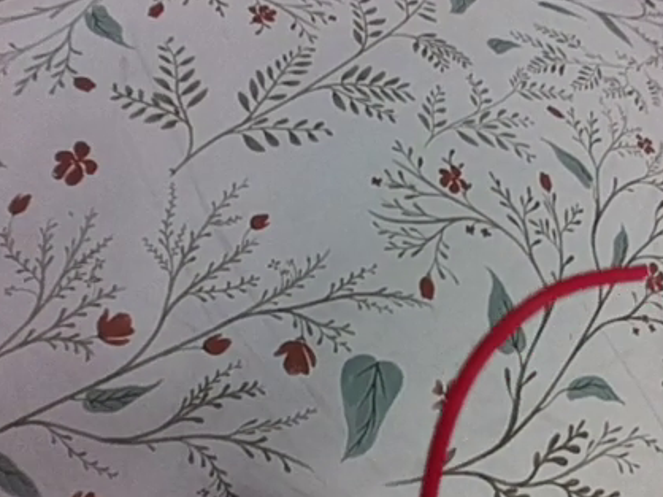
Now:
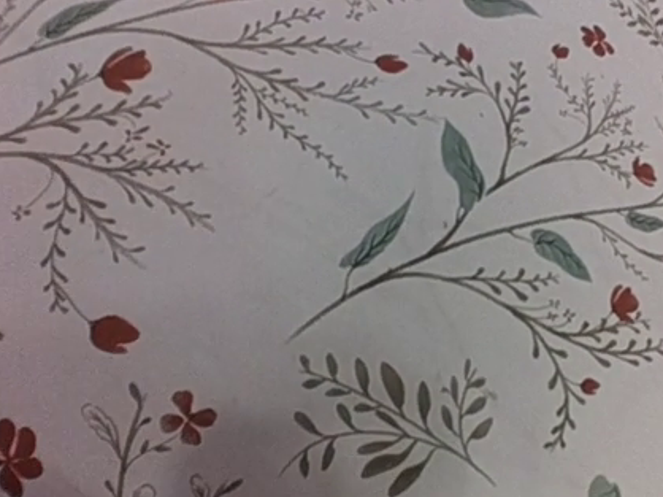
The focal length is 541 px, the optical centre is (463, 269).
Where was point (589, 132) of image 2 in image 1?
[40, 303]
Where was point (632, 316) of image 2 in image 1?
out of view
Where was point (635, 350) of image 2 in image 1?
out of view
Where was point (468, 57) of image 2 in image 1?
out of view
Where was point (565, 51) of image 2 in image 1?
[25, 201]
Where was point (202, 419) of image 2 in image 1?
out of view
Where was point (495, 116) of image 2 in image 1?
out of view
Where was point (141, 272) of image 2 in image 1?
out of view
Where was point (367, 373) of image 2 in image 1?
out of view
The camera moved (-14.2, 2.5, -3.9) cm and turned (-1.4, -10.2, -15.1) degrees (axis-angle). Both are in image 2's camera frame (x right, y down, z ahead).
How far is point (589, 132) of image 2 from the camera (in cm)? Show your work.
Match in image 1: (40, 303)
Lens distortion: too large to triangulate
Estimated depth: about 18.2 cm
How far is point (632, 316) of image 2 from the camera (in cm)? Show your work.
Match in image 1: out of view, so can't triangulate
Estimated depth: about 16.5 cm
